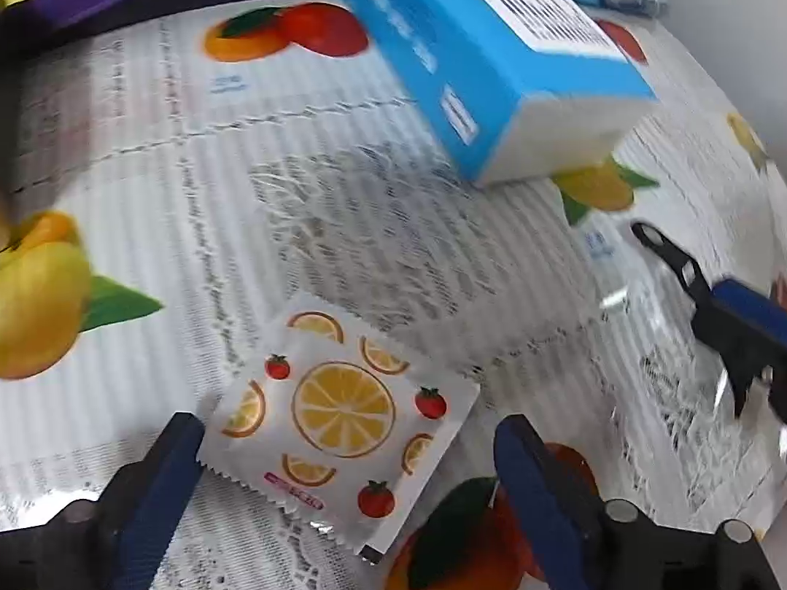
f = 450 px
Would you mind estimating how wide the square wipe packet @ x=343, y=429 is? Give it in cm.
6.4 centimeters
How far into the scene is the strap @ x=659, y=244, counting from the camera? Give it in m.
0.145 meters
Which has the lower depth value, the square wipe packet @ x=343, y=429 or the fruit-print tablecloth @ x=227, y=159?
the square wipe packet
